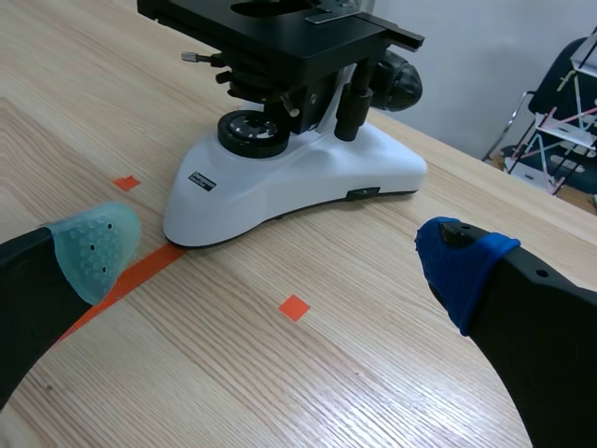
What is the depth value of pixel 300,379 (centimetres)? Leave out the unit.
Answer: 26.0
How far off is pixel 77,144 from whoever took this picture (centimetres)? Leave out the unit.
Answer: 39.6
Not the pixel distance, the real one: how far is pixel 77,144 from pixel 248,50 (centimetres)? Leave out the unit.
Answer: 28.3
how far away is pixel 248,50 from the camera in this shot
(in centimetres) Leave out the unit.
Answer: 21.3
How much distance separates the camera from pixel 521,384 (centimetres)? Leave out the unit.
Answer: 7.8
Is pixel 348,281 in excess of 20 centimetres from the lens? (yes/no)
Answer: Yes
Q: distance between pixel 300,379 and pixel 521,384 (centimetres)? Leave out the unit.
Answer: 20.4
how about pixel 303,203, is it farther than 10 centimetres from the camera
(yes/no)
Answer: Yes
